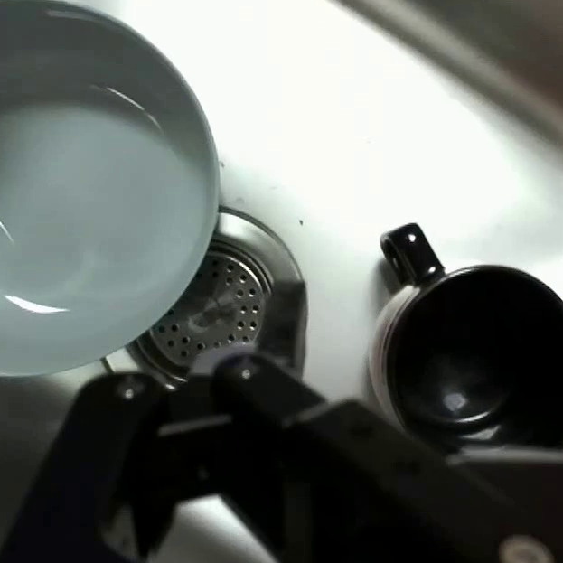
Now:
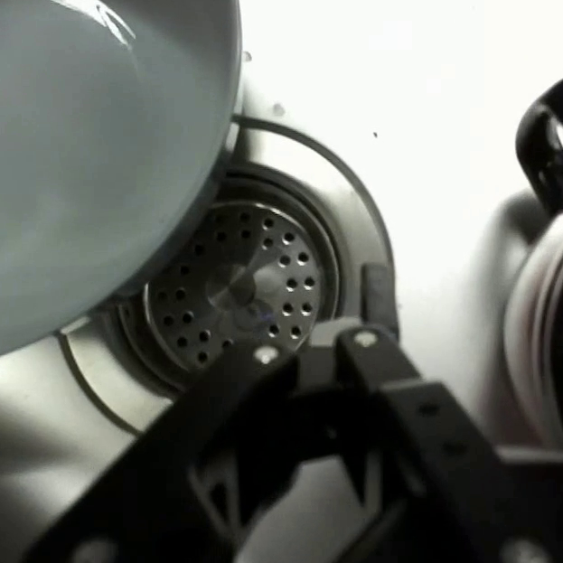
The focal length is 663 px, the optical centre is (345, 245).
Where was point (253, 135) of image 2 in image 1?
[223, 216]
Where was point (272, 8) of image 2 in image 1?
[238, 128]
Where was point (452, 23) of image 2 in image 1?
[355, 147]
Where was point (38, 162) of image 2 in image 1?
[82, 226]
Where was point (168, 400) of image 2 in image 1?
[162, 381]
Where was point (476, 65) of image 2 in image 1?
[368, 176]
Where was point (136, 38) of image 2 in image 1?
[147, 146]
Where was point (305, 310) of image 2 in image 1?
[252, 326]
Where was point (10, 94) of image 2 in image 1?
[64, 180]
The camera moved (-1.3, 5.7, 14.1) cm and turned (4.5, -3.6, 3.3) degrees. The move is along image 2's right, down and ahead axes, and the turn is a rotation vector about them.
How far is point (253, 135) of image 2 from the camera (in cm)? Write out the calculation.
Match in image 1: (223, 216)
Lens distortion: small
Corrected for the turn = (223, 216) rotated by (-4.5, 3.6, -3.3) degrees = (266, 274)
Disparity in y = 274 - 135 = 139 px
Pixels from centre = 274 - 245 = 29 px
Depth = (focal length × move down - pixels from centre × move ahead) / disparity = (663 × 5.7 - 29 × 14.1) / 139 = (3779.1 - 408.9) / 139 = 3370.2 / 139 = 24.2 cm
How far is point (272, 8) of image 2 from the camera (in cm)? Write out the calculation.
Match in image 1: (238, 128)
Lens distortion: small
Corrected for the turn = (238, 128) rotated by (-4.5, 3.6, -3.3) degrees = (276, 187)
Disparity in y = 187 - 8 = 179 px
Pixels from centre = 187 - 245 = -58 px
Depth = (focal length × move down - pixels from centre × move ahead) / disparity = (663 × 5.7 - (-58) × 14.1) / 179 = (3779.1 - (-817.8)) / 179 = 4596.9 / 179 = 25.7 cm
